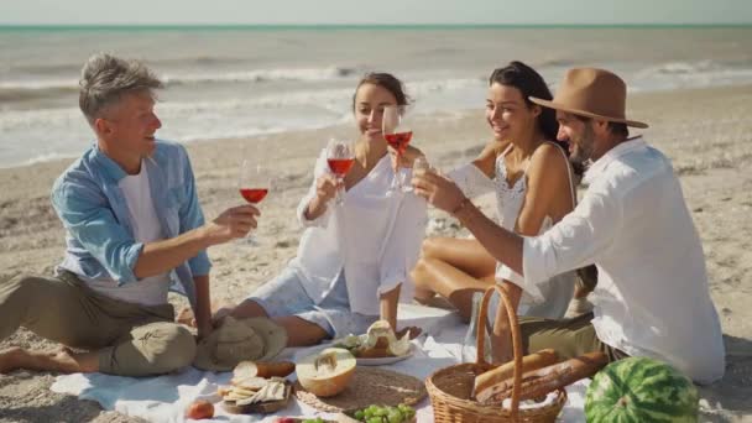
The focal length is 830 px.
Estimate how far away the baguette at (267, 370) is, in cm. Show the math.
Edge pixels: (232, 371), (295, 367)
True span ≈ 36.9 cm
Apparent span = sqrt((295 - 232)^2 + (371 - 367)^2) = 63 px
Depth = focal length * true span / apparent span = 830 * 36.9 / 63 = 486.1 cm
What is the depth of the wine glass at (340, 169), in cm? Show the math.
Edge pixels: (333, 138), (339, 204)
True span ≈ 38.9 cm
Apparent span = sqrt((339 - 333)^2 + (204 - 138)^2) = 66 px
Depth = focal length * true span / apparent span = 830 * 38.9 / 66 = 489.2 cm
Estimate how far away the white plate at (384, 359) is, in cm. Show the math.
Edge pixels: (357, 364), (416, 349)
True span ≈ 38.0 cm
Apparent span = sqrt((416 - 357)^2 + (364 - 349)^2) = 61 px
Depth = focal length * true span / apparent span = 830 * 38.0 / 61 = 517.0 cm
